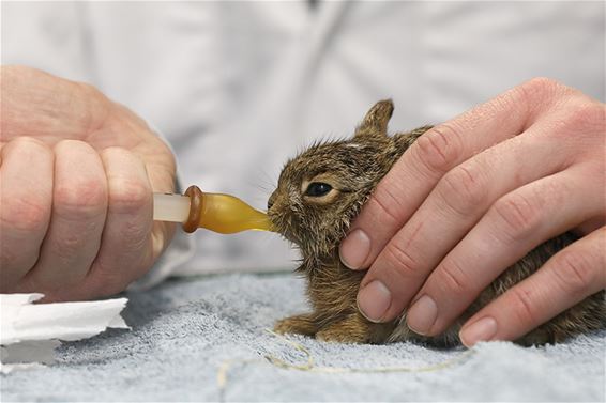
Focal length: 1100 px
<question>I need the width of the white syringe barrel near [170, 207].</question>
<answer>0.4 inches</answer>
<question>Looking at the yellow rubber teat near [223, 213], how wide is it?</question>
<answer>0.6 inches</answer>
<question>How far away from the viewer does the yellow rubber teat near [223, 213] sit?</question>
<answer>15.9 inches</answer>
